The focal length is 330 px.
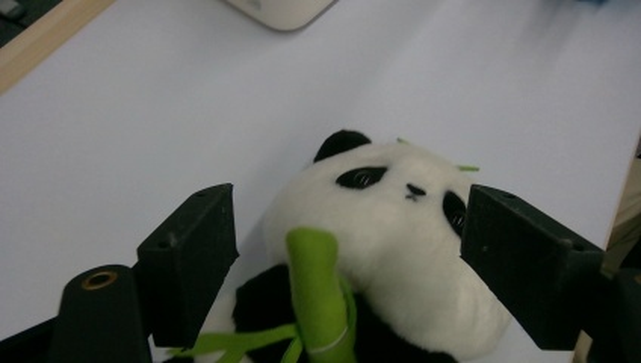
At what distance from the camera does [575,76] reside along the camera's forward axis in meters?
0.307

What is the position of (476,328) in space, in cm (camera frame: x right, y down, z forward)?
(6.8, 6.4, 14.2)

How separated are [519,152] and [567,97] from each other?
0.259ft

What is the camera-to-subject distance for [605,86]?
0.303m

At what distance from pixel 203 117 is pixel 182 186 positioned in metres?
0.067

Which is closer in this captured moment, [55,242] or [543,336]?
[543,336]

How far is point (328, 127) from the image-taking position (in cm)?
28.9

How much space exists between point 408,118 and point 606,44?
0.719ft

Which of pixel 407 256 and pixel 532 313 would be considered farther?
pixel 407 256

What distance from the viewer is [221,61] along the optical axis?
0.316 metres

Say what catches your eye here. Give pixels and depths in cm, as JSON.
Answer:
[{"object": "panda", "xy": [392, 227], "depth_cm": 14.7}]

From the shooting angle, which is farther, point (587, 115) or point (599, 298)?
point (587, 115)

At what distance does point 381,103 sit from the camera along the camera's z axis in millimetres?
298

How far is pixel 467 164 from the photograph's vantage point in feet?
0.904

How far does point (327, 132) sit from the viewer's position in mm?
287

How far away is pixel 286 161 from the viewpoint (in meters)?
0.278

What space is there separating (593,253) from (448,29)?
0.323 m

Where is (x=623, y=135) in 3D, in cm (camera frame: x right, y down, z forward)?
(26.5, -4.1, 28.5)
